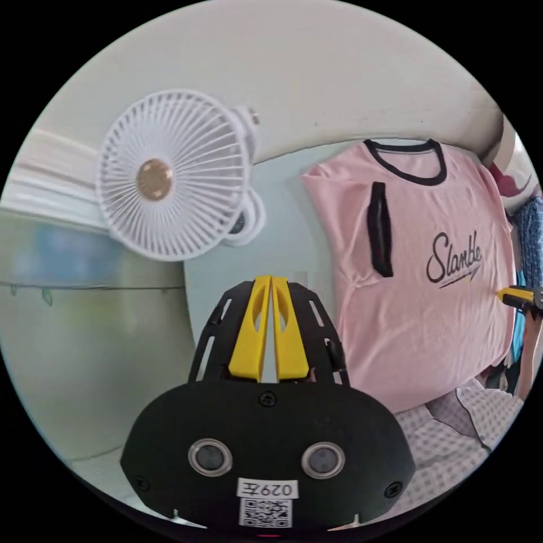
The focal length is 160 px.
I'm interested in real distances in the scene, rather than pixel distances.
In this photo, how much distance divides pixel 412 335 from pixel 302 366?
0.291 metres

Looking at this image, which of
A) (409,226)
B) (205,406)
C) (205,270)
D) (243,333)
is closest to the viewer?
(205,406)

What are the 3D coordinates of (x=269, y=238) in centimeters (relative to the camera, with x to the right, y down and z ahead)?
(-1.1, -7.4, 30.1)

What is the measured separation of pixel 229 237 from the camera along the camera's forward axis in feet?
0.960

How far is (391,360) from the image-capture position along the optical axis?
0.223 m

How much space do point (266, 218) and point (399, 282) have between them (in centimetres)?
27.7

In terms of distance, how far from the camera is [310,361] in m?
0.065

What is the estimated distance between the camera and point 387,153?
0.720ft

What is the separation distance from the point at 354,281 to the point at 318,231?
0.107 metres

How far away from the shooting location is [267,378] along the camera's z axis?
0.300 meters

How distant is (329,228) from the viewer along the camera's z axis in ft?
0.850

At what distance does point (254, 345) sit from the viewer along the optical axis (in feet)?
0.233

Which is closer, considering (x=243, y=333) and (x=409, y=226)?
(x=243, y=333)

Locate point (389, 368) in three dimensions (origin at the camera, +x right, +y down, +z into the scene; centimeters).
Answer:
(21.6, 17.2, 22.3)

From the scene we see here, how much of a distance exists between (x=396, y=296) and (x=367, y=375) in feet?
0.516

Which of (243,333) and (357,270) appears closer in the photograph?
(243,333)

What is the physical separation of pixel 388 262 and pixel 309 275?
14.3 centimetres

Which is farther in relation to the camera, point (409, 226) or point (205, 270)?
point (205, 270)

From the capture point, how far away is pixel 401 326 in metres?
0.222

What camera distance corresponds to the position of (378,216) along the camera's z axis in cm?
22.9

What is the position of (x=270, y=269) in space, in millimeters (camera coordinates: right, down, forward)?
(-9, -14, 299)

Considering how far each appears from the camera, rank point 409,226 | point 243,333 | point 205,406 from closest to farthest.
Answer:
1. point 205,406
2. point 243,333
3. point 409,226
